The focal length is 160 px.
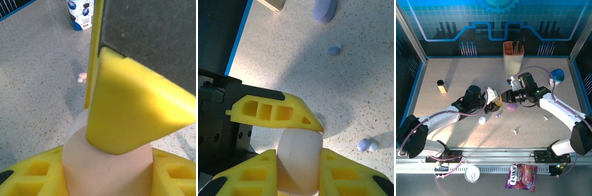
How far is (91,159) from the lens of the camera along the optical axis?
0.211 feet

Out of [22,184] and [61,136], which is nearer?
[22,184]

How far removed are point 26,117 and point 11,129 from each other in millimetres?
31

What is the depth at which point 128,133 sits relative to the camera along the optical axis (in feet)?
0.17

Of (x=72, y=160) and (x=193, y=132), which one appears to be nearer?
(x=72, y=160)

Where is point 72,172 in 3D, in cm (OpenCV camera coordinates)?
(-1.0, 3.1, 6.6)

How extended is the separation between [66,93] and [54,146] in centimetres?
11.0

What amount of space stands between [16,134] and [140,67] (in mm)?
289

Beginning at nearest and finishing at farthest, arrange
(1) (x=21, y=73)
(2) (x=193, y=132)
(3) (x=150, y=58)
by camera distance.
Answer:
(3) (x=150, y=58), (2) (x=193, y=132), (1) (x=21, y=73)

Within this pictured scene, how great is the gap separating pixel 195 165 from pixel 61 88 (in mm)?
299

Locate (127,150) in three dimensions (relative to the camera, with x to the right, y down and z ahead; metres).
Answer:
(0.011, 0.020, 0.060)

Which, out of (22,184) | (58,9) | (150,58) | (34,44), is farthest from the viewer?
(58,9)

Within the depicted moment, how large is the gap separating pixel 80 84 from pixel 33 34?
0.25 meters

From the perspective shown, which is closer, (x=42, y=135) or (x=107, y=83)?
(x=107, y=83)

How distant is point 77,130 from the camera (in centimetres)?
6.4

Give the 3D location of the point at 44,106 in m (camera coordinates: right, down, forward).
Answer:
(-0.102, 0.016, 0.310)

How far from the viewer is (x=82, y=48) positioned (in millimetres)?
420

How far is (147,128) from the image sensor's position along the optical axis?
0.05m

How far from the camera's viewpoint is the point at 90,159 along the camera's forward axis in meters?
0.06

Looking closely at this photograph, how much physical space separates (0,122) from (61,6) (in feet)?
1.57

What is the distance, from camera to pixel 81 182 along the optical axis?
0.218 ft

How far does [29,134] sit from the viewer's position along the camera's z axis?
27.4 centimetres

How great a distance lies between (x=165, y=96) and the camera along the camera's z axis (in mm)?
37
